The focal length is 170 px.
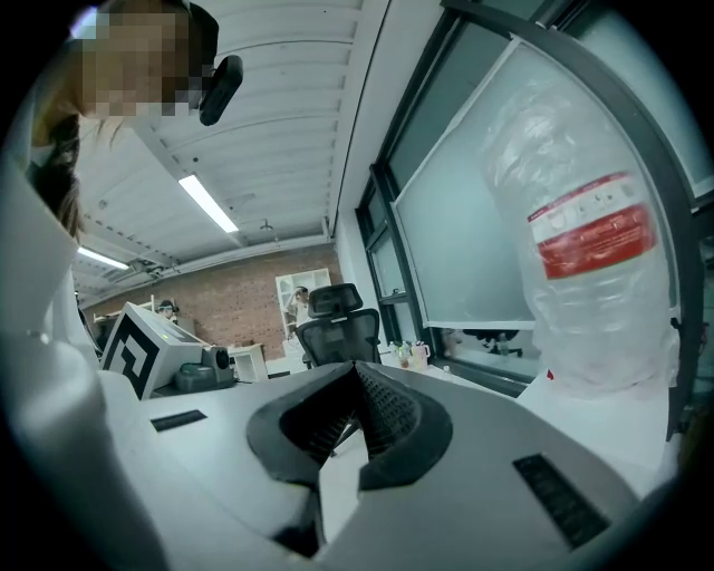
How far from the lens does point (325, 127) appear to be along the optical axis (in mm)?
1365

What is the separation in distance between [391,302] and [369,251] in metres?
0.848

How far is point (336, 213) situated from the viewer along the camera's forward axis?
2.829 metres

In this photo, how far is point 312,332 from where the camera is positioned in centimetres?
94.8

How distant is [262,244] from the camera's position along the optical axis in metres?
3.102

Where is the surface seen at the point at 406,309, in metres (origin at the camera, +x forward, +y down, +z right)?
(2.028, 0.343, 0.629)

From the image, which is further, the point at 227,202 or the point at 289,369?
the point at 289,369

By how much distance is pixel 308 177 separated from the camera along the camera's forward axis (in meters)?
2.050

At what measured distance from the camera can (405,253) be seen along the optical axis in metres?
1.576

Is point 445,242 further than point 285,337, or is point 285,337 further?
point 285,337

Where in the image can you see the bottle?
[591, 261]

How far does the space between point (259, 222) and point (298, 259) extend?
41.52 inches

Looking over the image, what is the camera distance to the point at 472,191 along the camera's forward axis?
2.522ft

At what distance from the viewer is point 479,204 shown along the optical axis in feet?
2.478

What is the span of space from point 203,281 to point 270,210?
7.290 ft

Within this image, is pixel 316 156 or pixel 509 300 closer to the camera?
pixel 509 300

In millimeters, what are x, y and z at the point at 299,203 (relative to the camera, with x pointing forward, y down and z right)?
(2558, -1308, -943)

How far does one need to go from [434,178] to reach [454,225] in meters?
0.379
